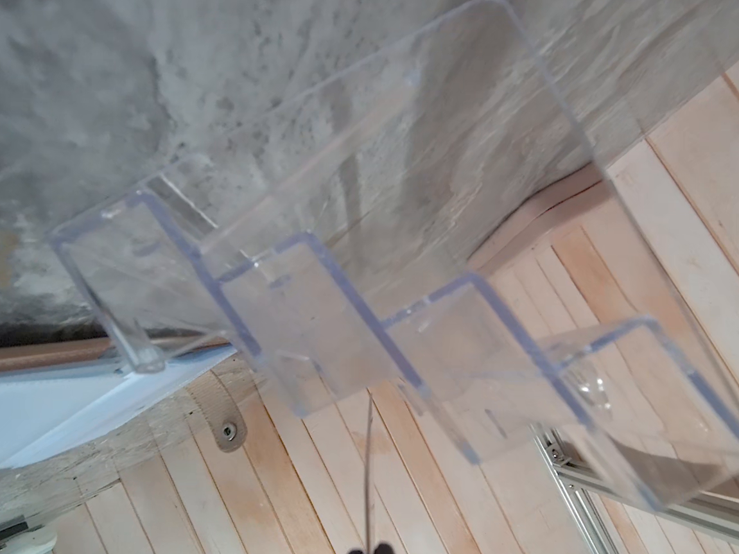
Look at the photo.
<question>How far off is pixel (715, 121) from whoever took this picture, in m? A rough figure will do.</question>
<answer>0.32 meters</answer>
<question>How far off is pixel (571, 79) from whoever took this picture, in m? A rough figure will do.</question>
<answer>0.16 meters</answer>
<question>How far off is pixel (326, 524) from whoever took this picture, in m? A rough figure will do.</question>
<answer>0.75 meters</answer>
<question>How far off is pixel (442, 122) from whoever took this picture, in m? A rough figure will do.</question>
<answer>0.13 meters</answer>
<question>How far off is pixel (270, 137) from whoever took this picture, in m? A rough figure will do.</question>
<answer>0.10 meters</answer>
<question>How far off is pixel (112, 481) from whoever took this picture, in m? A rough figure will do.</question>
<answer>0.66 meters</answer>
